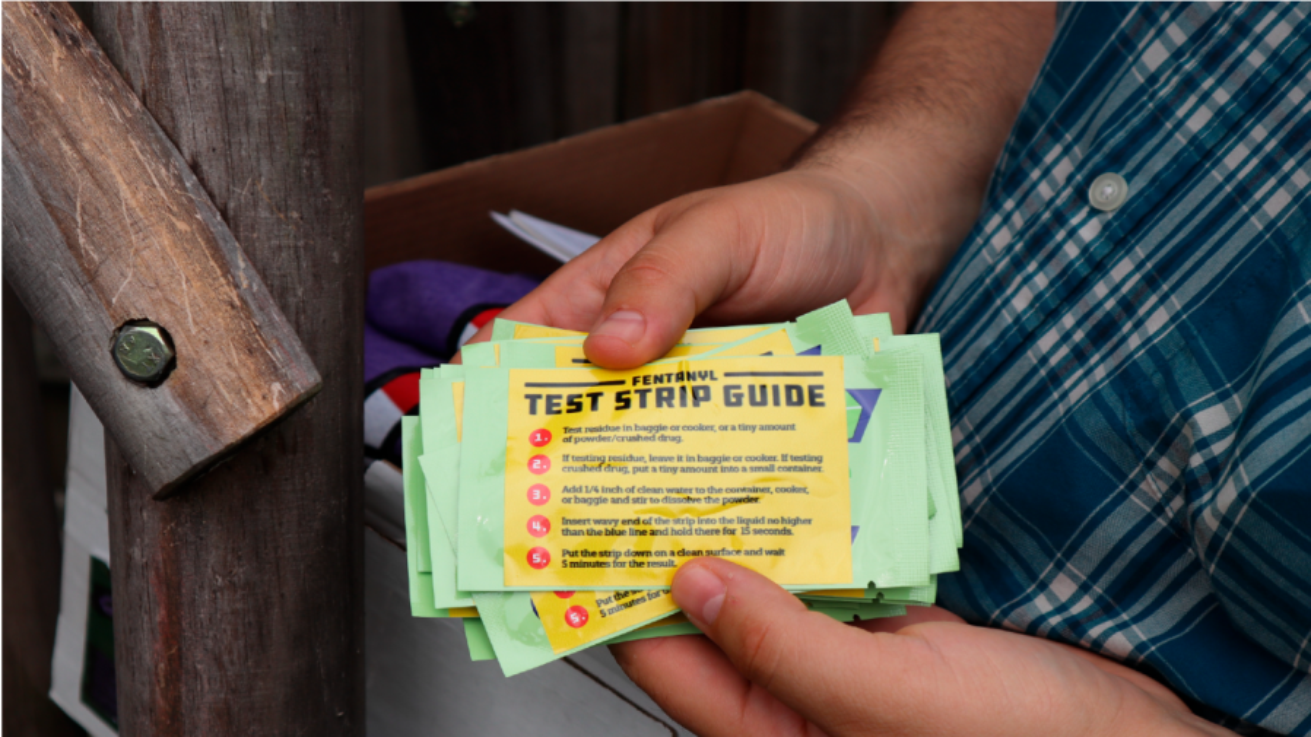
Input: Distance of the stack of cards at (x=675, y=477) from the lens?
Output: 24.6 cm
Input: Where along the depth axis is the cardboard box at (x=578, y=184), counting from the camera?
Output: 49.8 cm
